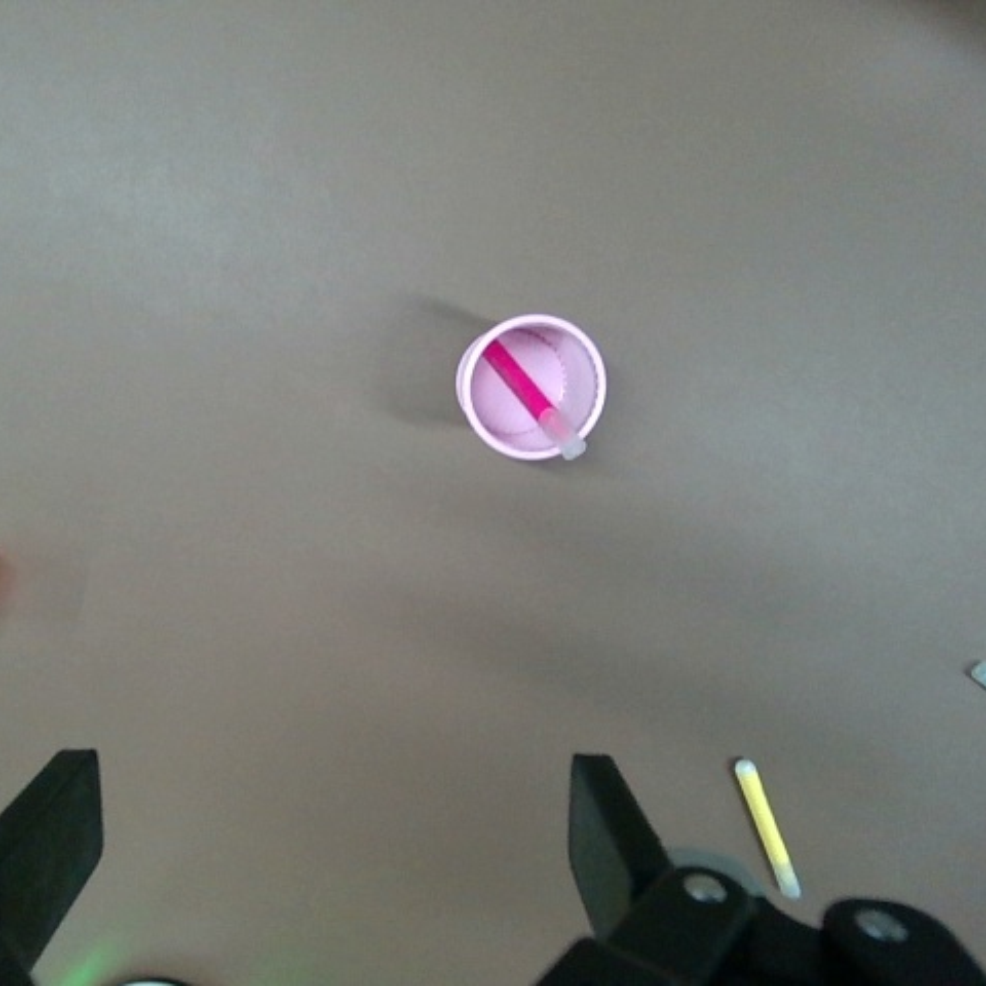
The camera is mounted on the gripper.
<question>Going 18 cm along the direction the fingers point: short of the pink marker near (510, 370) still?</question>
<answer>Yep</answer>
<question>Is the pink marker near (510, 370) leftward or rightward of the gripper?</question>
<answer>right</answer>
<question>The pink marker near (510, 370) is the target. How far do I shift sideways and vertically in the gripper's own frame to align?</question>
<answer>9.5 cm to the right; 11.8 cm up</answer>
